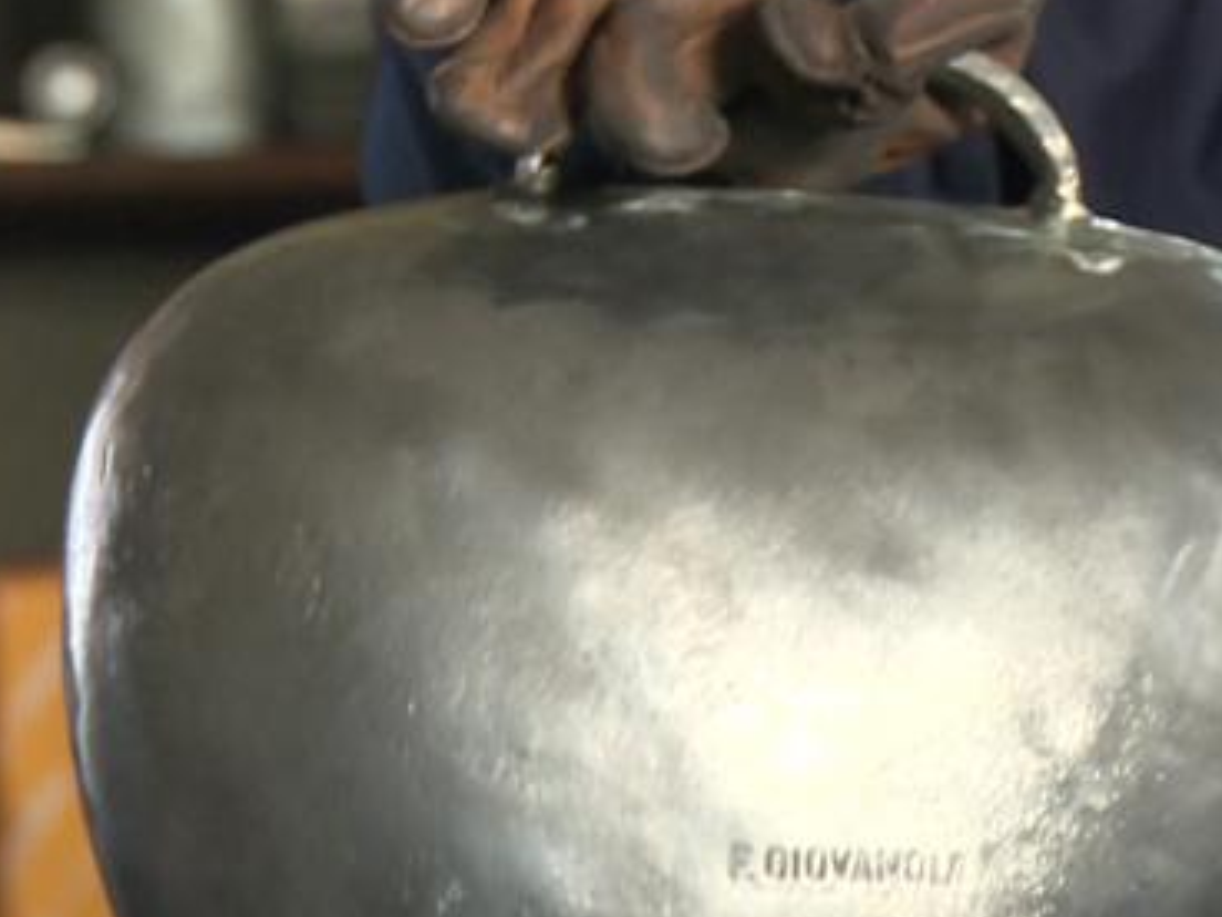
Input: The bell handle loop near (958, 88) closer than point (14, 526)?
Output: yes
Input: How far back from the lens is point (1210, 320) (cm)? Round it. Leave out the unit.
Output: 179
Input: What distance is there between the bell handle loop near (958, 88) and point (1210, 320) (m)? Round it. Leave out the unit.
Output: 0.11
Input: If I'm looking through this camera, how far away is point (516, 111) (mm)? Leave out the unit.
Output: 1827
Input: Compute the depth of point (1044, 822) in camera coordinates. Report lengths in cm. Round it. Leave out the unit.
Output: 176
